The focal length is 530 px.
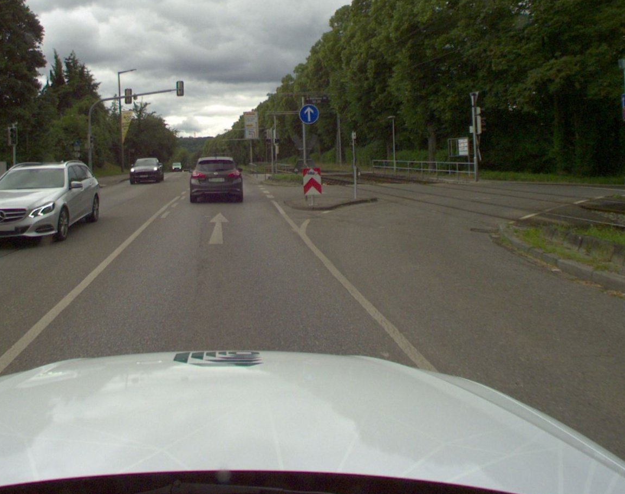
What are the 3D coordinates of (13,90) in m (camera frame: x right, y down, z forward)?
(-16.91, -8.48, 26.28)

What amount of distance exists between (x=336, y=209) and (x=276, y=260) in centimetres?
721

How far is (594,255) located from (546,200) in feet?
34.1

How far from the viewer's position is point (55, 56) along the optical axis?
155 feet

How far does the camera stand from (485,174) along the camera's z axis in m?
31.0

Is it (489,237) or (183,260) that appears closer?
(183,260)

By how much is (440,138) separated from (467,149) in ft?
27.6

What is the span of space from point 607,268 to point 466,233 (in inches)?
152

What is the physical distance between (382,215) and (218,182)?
5.33 metres

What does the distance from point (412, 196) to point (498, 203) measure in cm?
310

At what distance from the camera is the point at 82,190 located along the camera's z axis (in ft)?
35.8

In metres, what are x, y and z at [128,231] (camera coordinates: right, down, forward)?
(-3.76, -0.27, 10.28)

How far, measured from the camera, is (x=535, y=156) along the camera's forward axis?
33246 mm

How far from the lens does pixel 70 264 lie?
7.24 meters

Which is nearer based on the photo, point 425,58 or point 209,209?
point 209,209

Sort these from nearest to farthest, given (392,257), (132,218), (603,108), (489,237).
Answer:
(392,257) → (489,237) → (132,218) → (603,108)

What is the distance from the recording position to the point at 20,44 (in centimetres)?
2651

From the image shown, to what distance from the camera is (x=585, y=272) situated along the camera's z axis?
23.9 feet

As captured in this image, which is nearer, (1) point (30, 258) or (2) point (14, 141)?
(1) point (30, 258)

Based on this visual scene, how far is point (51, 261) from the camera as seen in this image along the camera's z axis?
752 cm

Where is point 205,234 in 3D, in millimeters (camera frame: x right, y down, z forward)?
(-2084, -218, 9952)

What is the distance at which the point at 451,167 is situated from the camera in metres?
32.8

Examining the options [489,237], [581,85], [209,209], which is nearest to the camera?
[489,237]
